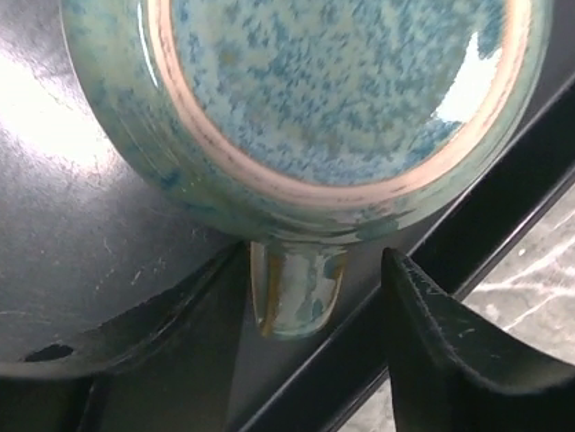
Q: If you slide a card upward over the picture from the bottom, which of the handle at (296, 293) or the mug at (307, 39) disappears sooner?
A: The handle.
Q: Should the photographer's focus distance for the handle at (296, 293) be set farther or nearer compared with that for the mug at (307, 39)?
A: Farther.
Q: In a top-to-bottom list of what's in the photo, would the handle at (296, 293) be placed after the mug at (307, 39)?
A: Yes.
